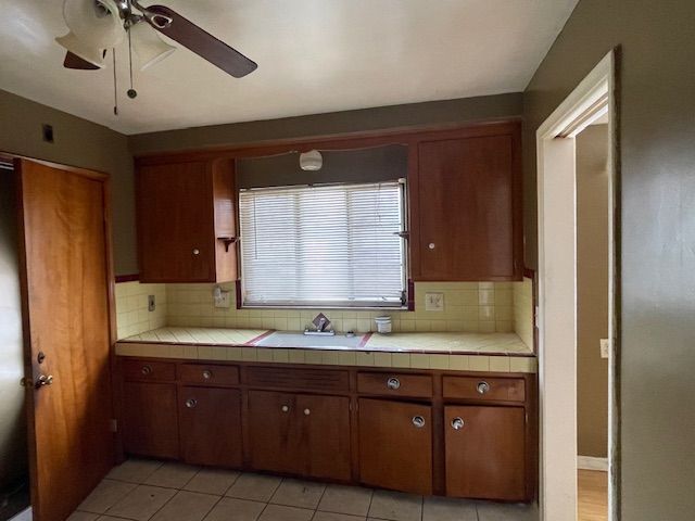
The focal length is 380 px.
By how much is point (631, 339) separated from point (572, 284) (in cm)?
87

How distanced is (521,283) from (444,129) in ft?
3.50

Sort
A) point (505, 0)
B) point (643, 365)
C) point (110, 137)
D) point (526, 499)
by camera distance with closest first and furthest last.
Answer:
point (643, 365) → point (505, 0) → point (526, 499) → point (110, 137)

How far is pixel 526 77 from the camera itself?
195 centimetres

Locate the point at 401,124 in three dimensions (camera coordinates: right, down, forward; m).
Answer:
(0.33, -0.83, 2.29)

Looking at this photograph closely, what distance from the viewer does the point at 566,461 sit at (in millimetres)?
1885

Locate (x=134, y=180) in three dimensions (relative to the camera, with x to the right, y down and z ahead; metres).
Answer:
(-1.57, -0.59, 2.77)

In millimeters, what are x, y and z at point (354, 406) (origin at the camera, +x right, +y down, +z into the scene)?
(42, 874, 2248)

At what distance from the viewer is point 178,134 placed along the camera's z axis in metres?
2.65

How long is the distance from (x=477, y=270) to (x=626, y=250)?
4.09ft

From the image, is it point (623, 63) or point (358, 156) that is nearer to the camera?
point (623, 63)

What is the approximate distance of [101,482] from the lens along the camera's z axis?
2428mm

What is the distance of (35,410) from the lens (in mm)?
1955

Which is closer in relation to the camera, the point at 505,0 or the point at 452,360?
the point at 505,0

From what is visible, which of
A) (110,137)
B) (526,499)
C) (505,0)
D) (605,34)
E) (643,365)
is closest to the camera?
(643,365)

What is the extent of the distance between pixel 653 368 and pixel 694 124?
22.3 inches

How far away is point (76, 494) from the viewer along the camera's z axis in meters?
2.21

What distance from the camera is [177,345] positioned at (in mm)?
2508

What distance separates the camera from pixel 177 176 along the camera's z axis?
2691 mm

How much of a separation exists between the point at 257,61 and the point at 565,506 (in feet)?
8.63

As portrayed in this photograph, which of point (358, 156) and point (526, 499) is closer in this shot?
point (526, 499)

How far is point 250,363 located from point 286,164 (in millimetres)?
1492

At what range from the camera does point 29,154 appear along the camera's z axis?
2.05m
